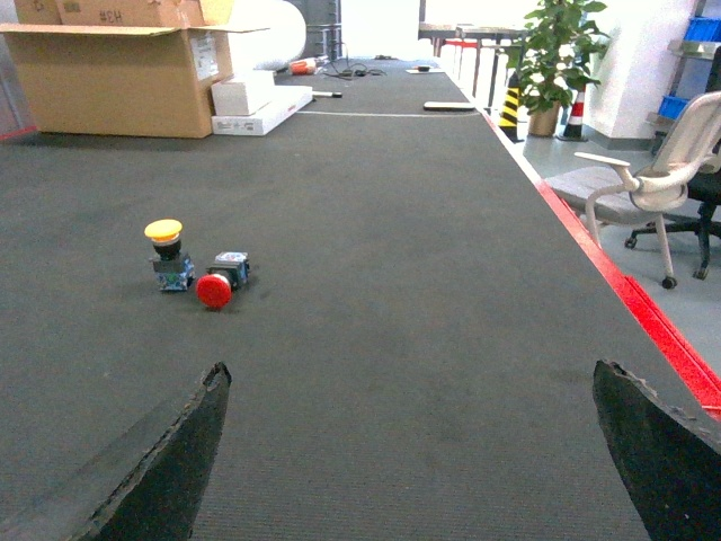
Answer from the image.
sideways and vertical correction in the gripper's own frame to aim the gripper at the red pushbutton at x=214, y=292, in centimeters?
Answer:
In the gripper's own frame, pointing the fingers straight at the red pushbutton at x=214, y=292 calls for a shift of 18.0 centimeters left and 18.7 centimeters down.
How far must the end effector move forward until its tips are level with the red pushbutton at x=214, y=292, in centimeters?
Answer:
33.7 centimeters in the pointing direction.
